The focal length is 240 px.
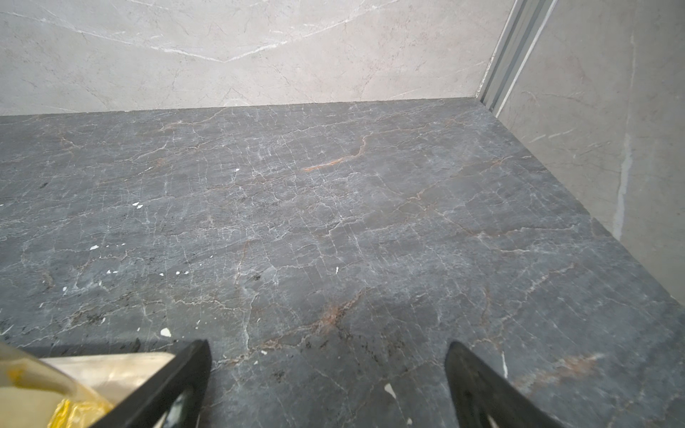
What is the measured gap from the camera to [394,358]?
162mm

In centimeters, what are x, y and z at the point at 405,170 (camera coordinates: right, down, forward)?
(9.4, -4.9, 28.8)

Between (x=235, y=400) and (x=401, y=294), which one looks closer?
(x=235, y=400)

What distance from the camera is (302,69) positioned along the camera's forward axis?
1.280 feet

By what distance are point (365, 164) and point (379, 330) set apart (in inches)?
7.24

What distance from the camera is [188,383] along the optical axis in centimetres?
8.0

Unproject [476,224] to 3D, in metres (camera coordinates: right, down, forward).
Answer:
(0.145, 0.010, 0.234)

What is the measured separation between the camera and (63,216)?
0.25 m

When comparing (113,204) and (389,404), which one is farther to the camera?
(113,204)

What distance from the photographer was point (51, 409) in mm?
142

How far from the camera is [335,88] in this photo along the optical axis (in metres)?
0.41

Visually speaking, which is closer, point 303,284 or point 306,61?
point 303,284

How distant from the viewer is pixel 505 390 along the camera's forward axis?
6.6cm

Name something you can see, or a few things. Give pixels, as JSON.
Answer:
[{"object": "yellow glass", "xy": [37, 388]}]

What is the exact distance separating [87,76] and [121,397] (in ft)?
1.53

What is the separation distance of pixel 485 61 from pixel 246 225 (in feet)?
1.48

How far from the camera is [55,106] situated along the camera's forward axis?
1.336 ft

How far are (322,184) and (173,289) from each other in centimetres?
16.9
